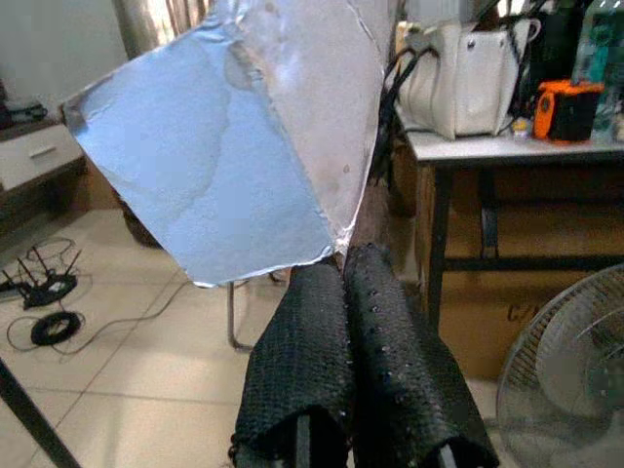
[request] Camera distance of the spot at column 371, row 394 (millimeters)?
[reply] Approximately 60 millimeters.
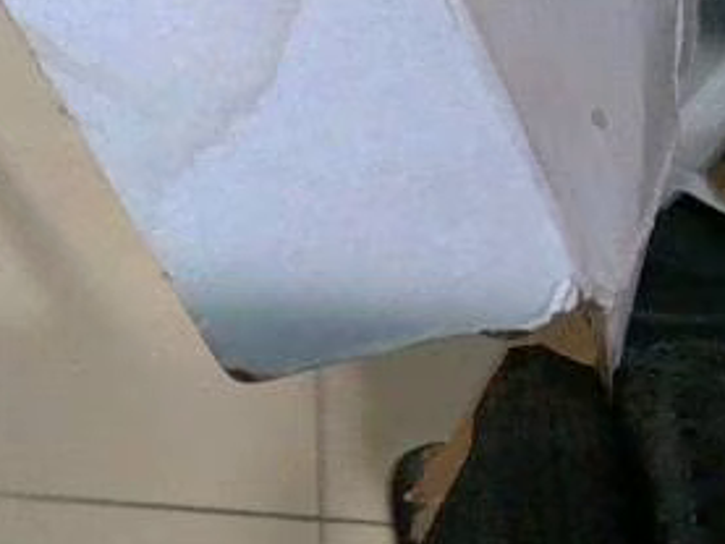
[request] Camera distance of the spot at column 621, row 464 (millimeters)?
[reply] Approximately 79 millimeters.
